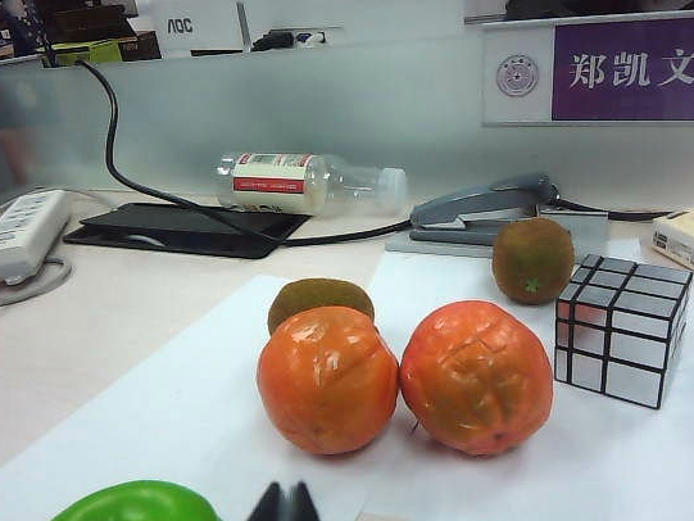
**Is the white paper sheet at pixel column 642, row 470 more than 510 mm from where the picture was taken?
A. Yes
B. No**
B

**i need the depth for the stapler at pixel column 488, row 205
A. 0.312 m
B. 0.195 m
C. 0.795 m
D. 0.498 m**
D

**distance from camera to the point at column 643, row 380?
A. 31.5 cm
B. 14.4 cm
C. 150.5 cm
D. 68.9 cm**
A

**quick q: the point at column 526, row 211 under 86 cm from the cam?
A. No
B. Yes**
B

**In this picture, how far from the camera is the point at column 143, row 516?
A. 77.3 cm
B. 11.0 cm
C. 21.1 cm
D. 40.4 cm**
C

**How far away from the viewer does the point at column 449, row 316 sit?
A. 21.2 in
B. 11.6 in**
B

